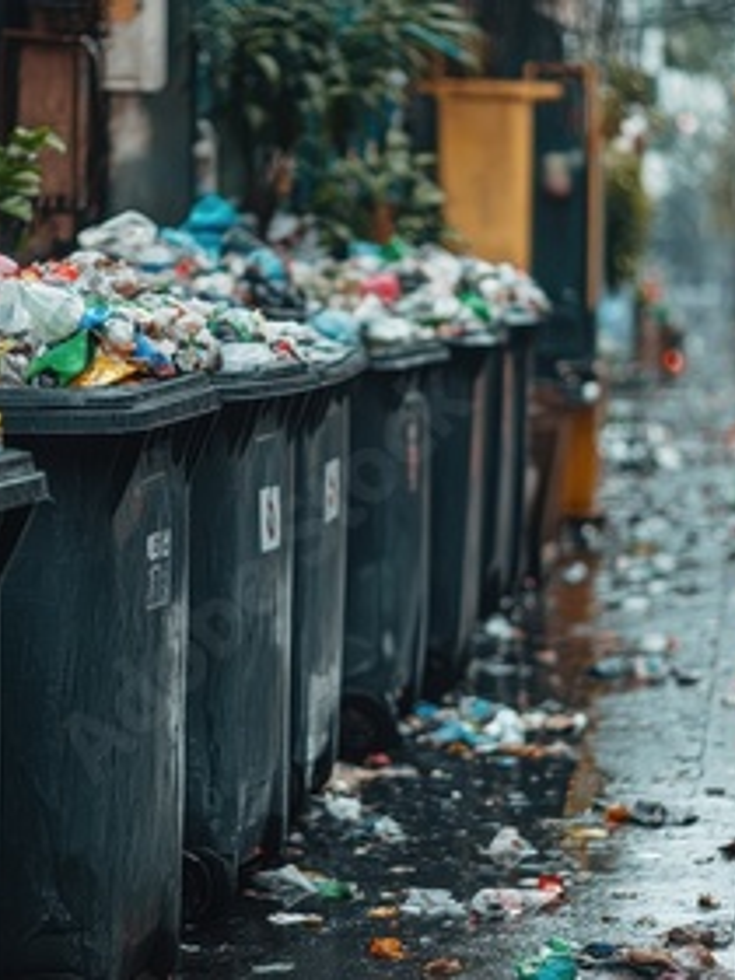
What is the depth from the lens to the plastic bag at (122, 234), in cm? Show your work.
Edge pixels: (84, 250), (151, 219)
Actual span across the view: about 26.5 cm
Span in the image = sqrt((151 - 84)^2 + (250 - 219)^2) = 74 px
Focal length: about 2860 px
Distance from the camera = focal length * actual span / span in the image = 2860 * 26.5 / 74 = 1024.2 cm
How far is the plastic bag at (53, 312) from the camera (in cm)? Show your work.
Edge pixels: (23, 306), (86, 306)
Actual span across the view: about 14.8 cm
Span in the image = 86 - 23 = 63 px
Distance from the camera = focal length * actual span / span in the image = 2860 * 14.8 / 63 = 671.9 cm
